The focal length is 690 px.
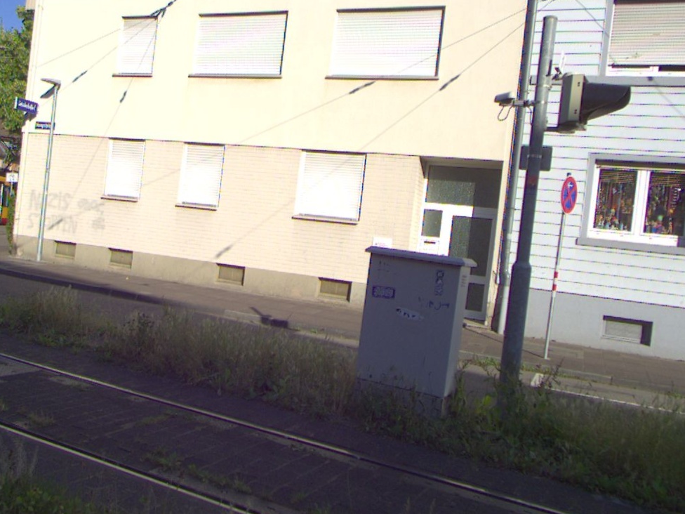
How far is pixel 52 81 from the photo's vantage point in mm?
17076

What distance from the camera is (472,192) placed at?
1492 cm

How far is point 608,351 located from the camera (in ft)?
43.2

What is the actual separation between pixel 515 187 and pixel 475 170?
1.32 meters

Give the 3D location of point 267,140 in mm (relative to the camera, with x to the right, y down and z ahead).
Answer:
(-1742, -2536, 15628)

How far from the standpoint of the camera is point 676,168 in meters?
13.4

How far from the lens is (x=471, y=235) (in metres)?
14.9

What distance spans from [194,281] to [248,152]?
10.5ft

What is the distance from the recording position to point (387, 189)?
14795 mm

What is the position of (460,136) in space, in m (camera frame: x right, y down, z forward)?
(2.33, -2.33, 14.34)

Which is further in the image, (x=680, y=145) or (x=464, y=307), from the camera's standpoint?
(x=680, y=145)

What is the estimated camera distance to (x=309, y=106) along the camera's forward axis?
1531cm

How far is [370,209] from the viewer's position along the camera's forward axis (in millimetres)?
14927

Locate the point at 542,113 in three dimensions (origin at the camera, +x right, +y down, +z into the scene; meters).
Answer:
(1.62, -1.14, 5.98)

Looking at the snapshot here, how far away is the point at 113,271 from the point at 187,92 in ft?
15.2

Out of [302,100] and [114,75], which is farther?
[114,75]

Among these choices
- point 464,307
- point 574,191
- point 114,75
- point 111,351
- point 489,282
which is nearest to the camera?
point 464,307

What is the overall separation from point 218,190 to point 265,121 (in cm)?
194

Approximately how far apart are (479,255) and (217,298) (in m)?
5.50

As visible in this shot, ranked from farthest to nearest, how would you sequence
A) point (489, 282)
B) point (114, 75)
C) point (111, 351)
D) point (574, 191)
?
point (114, 75), point (489, 282), point (574, 191), point (111, 351)

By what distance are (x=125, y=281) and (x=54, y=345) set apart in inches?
324

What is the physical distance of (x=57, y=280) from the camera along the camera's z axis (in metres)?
14.5
